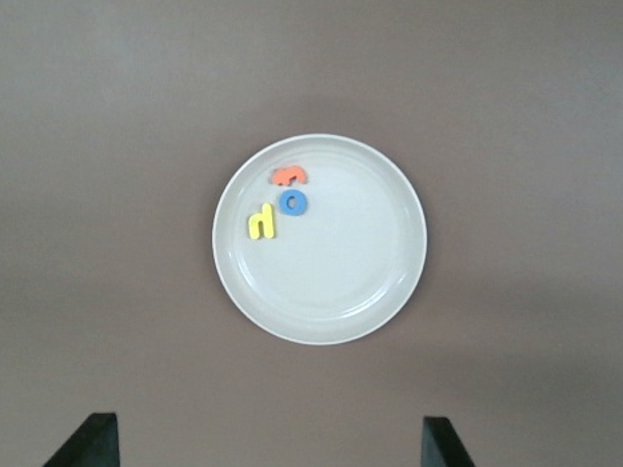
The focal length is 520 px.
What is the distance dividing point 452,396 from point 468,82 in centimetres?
30.6

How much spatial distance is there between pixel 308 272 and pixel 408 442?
0.206 metres

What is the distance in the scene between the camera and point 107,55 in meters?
0.492

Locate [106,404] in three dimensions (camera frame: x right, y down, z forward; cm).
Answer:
(-22.1, 18.4, 54.9)

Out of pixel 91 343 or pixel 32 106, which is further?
pixel 91 343

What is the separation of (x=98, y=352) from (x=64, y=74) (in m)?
0.284

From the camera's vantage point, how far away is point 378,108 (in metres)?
0.481

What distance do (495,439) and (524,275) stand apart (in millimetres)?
172

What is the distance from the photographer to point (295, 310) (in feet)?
1.666

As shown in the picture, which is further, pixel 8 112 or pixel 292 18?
pixel 8 112

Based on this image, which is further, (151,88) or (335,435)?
(335,435)

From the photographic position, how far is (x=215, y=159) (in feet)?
1.639

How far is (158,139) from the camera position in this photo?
1.642 feet

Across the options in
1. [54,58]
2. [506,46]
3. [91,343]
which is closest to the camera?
[506,46]

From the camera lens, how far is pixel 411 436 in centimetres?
52.7

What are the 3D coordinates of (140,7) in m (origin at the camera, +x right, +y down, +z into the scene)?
(-0.160, -0.212, 0.483)

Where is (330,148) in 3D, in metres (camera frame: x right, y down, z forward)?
(0.017, -0.077, 0.474)

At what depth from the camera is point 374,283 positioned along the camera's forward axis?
0.499 metres

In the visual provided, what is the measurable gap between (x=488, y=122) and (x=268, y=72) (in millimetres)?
209

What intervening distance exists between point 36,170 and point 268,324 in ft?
0.917

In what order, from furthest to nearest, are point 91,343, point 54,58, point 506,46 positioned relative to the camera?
point 91,343
point 54,58
point 506,46

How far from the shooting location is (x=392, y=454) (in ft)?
1.746

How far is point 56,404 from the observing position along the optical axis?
553 mm
